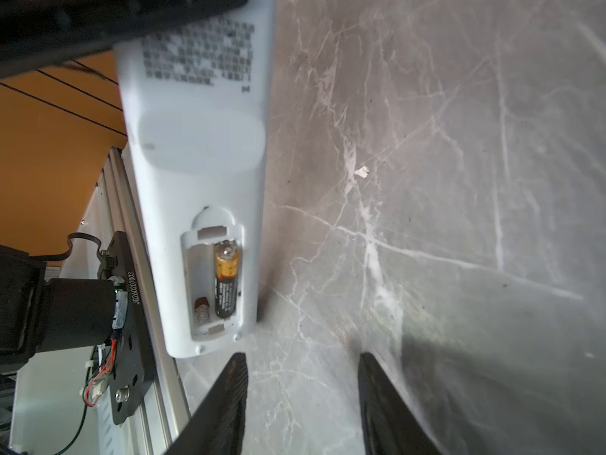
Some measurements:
what's the side-to-side gap from the fingers to the battery at [225, 250]
Answer in inches.
left by 1.4
left or right for the printed label at [202, 52]
left
Robot, how far up or down in your own frame do you need to shift to line up with the printed label at [202, 52], in inches?
up by 3.7
